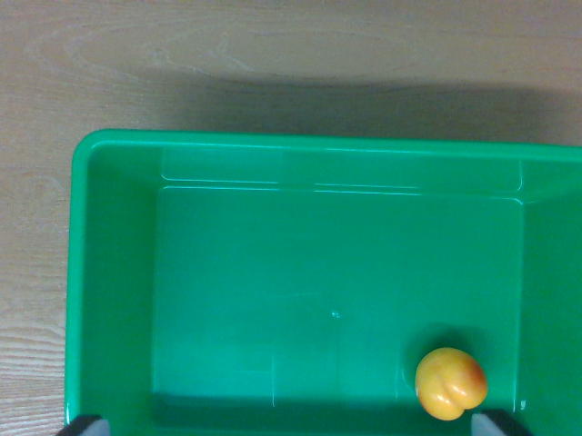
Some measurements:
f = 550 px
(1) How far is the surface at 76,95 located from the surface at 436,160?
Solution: Approx. 33.3 cm
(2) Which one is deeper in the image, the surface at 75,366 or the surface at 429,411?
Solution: The surface at 429,411
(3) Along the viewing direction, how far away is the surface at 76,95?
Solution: Approx. 51.8 cm
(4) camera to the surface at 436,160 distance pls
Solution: Approx. 40.5 cm
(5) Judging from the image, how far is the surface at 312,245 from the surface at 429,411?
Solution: Approx. 17.8 cm
